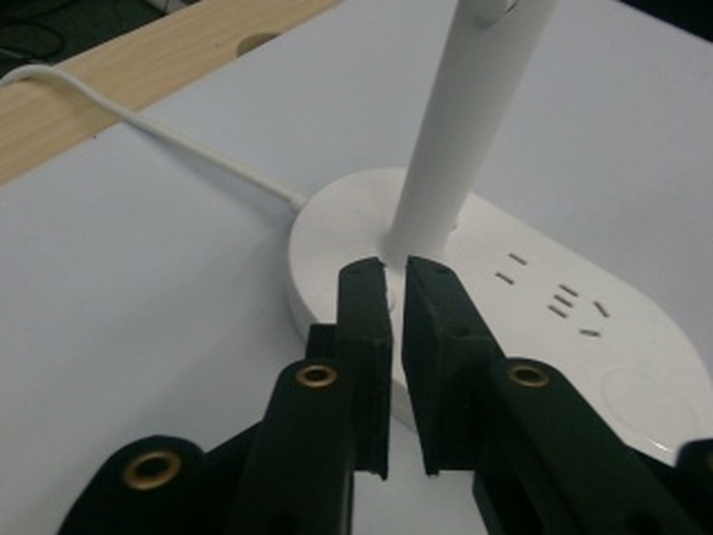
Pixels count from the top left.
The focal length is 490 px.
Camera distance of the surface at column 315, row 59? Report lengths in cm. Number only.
32
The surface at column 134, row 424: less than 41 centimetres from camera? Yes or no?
yes
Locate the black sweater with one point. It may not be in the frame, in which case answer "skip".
skip
